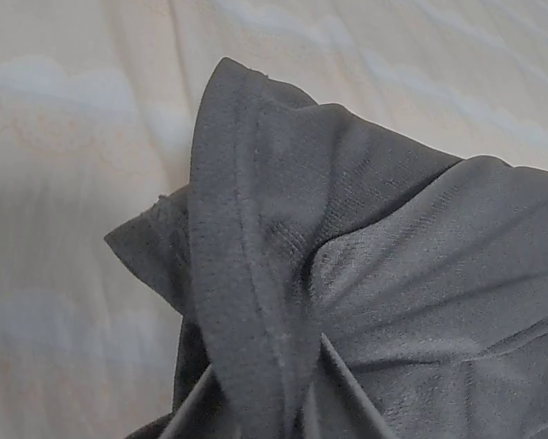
Pixel (159,392) has a depth from the camera of 10.2 centimeters.
Pixel (438,69) has a depth from the camera of 19.0 centimeters.
Pixel (355,74) lies at roughly 16.2 centimeters from the camera.
When pixel (101,302) and pixel (371,25) are compared by camera distance, the farther is pixel (371,25).
From where the picture was taken, pixel (25,64) is about 10.6 centimeters away.
